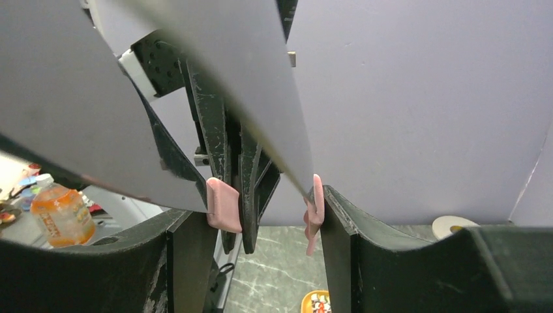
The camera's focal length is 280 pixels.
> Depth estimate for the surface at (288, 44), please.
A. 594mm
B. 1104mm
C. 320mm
A.
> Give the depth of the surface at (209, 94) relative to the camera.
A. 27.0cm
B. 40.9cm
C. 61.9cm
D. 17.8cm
D.
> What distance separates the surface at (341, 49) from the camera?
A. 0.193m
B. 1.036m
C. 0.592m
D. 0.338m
C.
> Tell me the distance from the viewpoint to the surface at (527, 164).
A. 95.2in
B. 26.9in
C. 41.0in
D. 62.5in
B.
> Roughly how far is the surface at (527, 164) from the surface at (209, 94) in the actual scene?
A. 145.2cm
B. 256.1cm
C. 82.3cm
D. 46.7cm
C.
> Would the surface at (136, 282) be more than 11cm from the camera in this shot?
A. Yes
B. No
B.
